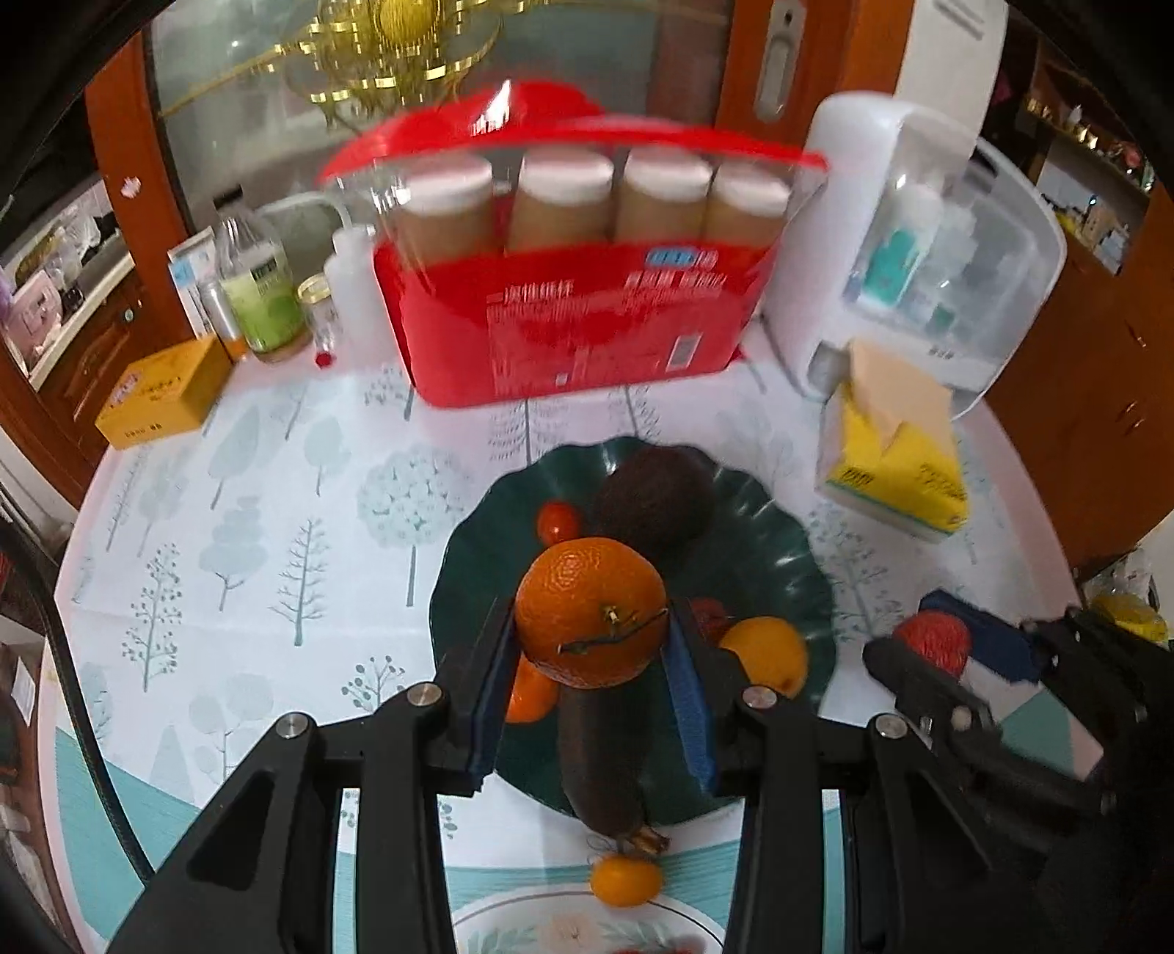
**If someone dragged the small orange fruit near column 588, row 607 to the dark green plate near column 752, row 558, would that drag bring the object closer to the camera or farther from it?**
farther

**Is the width of the small orange fruit near column 588, row 607 larger than 7 cm?**
No

